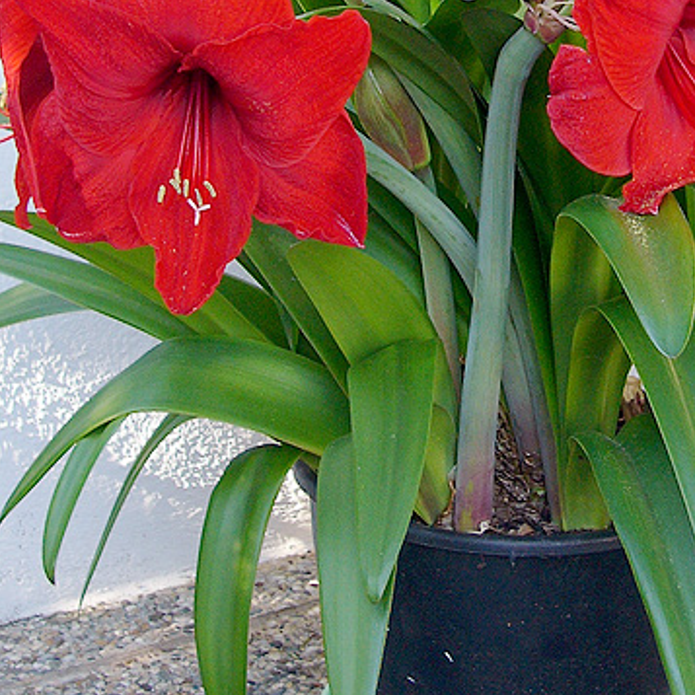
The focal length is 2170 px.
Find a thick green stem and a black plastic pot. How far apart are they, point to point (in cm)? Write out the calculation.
Thick green stem: pixel (493, 285), depth ≈ 131.9 cm
Black plastic pot: pixel (514, 674), depth ≈ 135.5 cm
Gap in the image plane ≈ 24.6 cm
Depth gap = 135.5 - 131.9 = 3.6 cm
Straight-line distance = sqrt(gap in the image plane^2 + depth gap^2) = sqrt(24.6^2 + 3.6^2) = 24.9 cm
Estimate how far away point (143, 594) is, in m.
1.764
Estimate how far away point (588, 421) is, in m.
1.389
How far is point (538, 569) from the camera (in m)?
1.336
